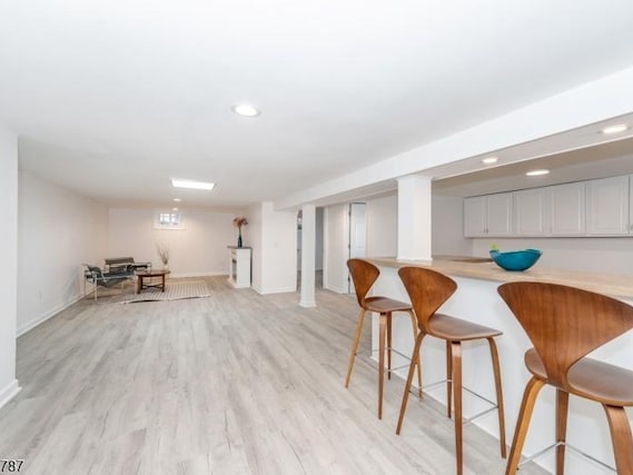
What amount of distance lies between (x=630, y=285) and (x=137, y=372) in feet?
11.9

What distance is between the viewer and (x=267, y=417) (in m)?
2.12

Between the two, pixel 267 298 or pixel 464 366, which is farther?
pixel 267 298

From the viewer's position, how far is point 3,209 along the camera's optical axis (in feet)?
7.41

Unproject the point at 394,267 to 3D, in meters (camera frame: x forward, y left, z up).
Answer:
(2.74, -0.73, -0.28)

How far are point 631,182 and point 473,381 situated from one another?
368 cm

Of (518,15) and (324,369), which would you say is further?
(324,369)

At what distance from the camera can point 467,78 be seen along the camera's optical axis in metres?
1.48

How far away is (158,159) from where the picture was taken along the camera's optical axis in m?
3.13

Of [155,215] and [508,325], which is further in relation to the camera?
[155,215]

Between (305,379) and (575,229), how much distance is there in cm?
432

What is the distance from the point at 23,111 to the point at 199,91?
1.34 meters

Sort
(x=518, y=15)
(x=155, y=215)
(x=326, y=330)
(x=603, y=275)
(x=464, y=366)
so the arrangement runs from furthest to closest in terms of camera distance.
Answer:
1. (x=155, y=215)
2. (x=326, y=330)
3. (x=464, y=366)
4. (x=603, y=275)
5. (x=518, y=15)

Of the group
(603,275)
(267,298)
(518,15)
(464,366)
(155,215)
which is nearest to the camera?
(518,15)

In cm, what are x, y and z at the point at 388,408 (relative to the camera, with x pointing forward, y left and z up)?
(223, -55, -130)

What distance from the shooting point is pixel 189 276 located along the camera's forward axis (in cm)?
909

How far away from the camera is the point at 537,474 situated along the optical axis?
1.60 m

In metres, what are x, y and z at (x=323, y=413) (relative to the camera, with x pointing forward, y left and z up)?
(2.17, -0.05, -1.29)

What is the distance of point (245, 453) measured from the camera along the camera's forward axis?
5.81 ft

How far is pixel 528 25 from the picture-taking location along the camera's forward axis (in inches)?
43.1

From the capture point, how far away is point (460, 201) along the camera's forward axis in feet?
19.6

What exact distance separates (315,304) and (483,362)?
3.82 metres

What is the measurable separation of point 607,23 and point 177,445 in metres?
2.94
